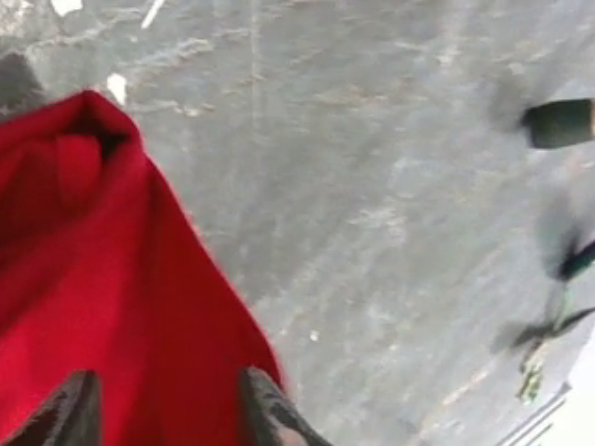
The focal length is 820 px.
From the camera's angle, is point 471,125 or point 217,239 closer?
point 217,239

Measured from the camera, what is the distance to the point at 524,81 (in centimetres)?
34.7

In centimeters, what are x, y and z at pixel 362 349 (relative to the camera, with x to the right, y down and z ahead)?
(2.7, 5.4, 35.3)

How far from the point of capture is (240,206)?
23.0 centimetres

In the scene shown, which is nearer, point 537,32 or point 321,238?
point 321,238

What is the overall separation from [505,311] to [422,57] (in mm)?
259

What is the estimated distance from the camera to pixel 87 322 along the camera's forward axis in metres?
0.158

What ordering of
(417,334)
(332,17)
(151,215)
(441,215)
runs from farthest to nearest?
(417,334)
(441,215)
(332,17)
(151,215)

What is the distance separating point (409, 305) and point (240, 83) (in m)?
0.190

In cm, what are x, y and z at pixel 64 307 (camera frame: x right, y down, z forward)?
(-4.5, 1.6, 15.2)

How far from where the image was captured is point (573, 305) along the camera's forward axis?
0.624 meters

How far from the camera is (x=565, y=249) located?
53.2 cm

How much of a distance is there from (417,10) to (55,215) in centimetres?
14.6

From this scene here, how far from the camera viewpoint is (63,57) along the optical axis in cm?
15.7

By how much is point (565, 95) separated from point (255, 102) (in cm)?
22.1

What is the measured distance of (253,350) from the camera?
15.9 centimetres

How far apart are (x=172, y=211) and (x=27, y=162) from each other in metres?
0.030

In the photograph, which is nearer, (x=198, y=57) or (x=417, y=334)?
(x=198, y=57)

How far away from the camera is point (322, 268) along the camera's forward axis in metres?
0.287

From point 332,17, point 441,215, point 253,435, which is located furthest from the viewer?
point 441,215

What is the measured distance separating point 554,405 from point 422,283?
1.537ft

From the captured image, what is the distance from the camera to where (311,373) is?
322 millimetres

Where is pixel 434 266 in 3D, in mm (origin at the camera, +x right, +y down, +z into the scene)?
(58, 20, 367)
